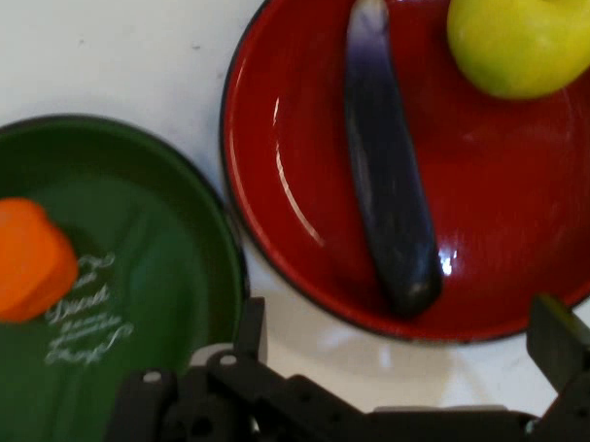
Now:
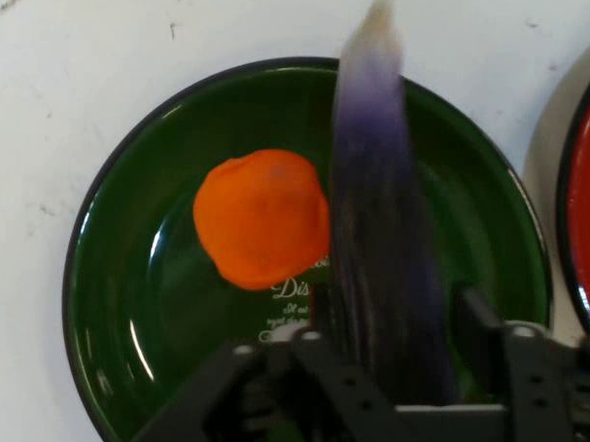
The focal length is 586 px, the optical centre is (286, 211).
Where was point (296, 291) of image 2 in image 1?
[69, 310]
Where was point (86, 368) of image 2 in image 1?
out of view
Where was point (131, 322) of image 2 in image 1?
out of view
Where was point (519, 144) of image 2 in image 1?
[210, 141]
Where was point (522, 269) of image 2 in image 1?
[218, 234]
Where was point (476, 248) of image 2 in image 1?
[191, 229]
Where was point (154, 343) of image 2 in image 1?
out of view
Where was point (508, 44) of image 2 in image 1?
[182, 67]
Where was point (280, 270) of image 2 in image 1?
[18, 294]
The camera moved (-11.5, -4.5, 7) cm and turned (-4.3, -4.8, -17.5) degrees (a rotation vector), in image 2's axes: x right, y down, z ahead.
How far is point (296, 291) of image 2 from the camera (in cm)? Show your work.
In image 1: (69, 310)
Lens distortion: small
With the camera's turn undone = (69, 310) rotated by (4.3, 4.8, 17.5) degrees = (111, 204)
Shift in x = 111 − 296 = -185 px
Pixels from centre = 111 − 286 = -175 px
Depth = (focal length × move right − pixels from centre × move ahead) / shift = (586 × (-11.5) − (-175) × 7) / (-185) = (-6739 − (-1225)) / (-185) = -5514 / (-185) = 29.8 cm
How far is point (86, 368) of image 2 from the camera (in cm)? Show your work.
In image 1: out of view, so can't triangulate
Estimated depth ≈ 28.1 cm
